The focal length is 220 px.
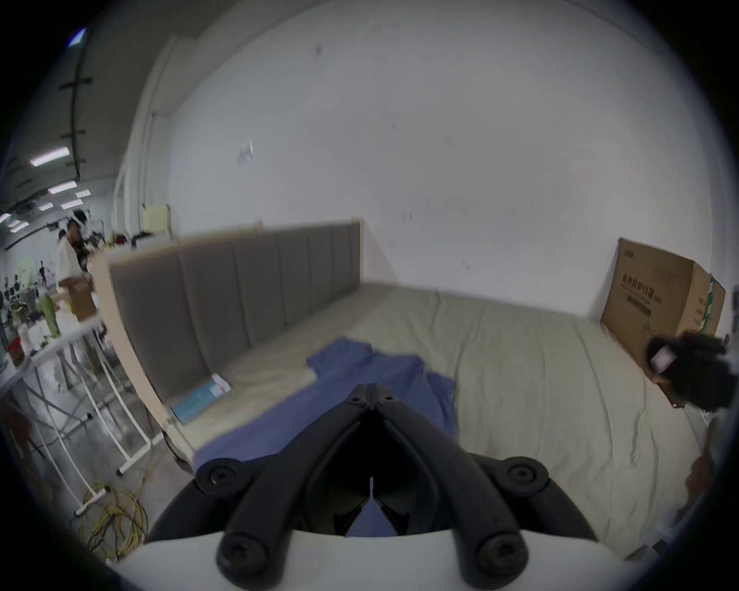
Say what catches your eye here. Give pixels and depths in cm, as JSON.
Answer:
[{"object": "shirt", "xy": [384, 372], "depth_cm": 49.8}]

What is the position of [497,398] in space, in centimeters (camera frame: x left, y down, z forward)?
(-30.4, 24.4, 43.0)

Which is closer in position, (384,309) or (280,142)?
(384,309)

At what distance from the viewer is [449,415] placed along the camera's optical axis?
0.40m

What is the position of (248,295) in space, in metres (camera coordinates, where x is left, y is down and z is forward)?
(0.349, -0.003, 0.573)

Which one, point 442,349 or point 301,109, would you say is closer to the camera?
point 442,349

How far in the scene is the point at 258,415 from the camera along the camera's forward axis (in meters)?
0.38

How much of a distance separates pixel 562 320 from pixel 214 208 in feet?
9.44

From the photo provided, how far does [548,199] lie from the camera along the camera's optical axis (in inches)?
30.99

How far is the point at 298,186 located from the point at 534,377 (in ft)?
5.23

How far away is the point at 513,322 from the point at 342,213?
3.579ft

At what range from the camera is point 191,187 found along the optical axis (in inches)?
73.22

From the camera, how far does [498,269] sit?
101.6 centimetres

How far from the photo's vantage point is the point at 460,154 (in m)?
0.90

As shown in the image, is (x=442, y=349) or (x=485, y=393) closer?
(x=485, y=393)

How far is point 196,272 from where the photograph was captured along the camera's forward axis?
0.41 metres

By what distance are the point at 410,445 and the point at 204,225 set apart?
2.74m

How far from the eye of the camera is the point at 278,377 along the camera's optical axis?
501mm
